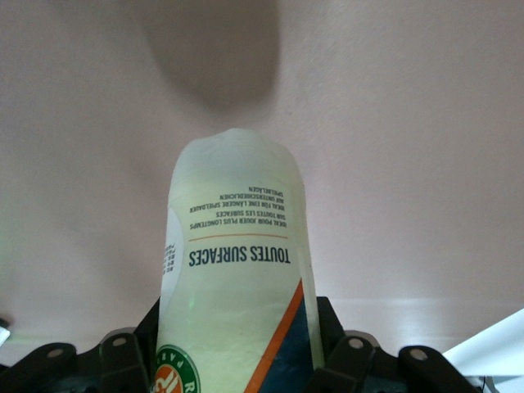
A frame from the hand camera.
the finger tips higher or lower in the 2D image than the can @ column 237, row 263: lower
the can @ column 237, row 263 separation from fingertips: 0.06 metres
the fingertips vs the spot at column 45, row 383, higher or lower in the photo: higher
